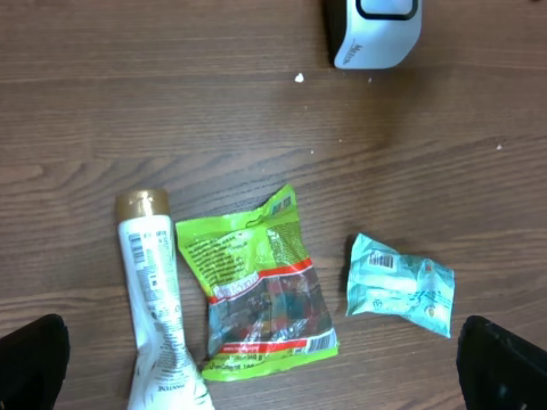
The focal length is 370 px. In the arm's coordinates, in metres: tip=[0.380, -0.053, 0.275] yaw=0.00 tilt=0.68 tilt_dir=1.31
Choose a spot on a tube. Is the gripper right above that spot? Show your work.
Tube: pixel (169, 386)
Where the gripper would land: (198, 293)
Offset right in the picture ≈ -0.023 m
Offset up in the picture ≈ -0.073 m
Picture right, in the arm's axes = (cos(yaw), sin(yaw)) = (cos(0.00), sin(0.00)) = (1.000, 0.000)
Picture up, in the arm's axes = (-sin(yaw), cos(yaw)) = (0.000, 1.000)
Move = offset right × picture right + offset up × picture up = -0.023 × (1.000, 0.000) + (-0.073) × (0.000, 1.000) = (-0.023, -0.073) m
New position = tip + move = (0.380, -0.053) + (-0.023, -0.073) = (0.357, -0.126) m
Length of the move = √((-0.023)² + (-0.073)²) = 0.077 m
Lined up (within 0.02 m)? 0.077 ≥ 0.02, so no
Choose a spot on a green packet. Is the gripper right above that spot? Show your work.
Green packet: pixel (272, 335)
Where the gripper would land: (198, 293)
Offset right in the picture ≈ 0.069 m
Offset up in the picture ≈ -0.037 m
Picture right, in the arm's axes = (cos(yaw), sin(yaw)) = (cos(0.00), sin(0.00)) = (1.000, 0.000)
Picture up, in the arm's axes = (-sin(yaw), cos(yaw)) = (0.000, 1.000)
Move = offset right × picture right + offset up × picture up = 0.069 × (1.000, 0.000) + (-0.037) × (0.000, 1.000) = (0.069, -0.037) m
New position = tip + move = (0.380, -0.053) + (0.069, -0.037) = (0.449, -0.090) m
Length of the move = √(0.069² + (-0.037)²) = 0.078 m
Lined up (within 0.02 m)? 0.078 ≥ 0.02, so no
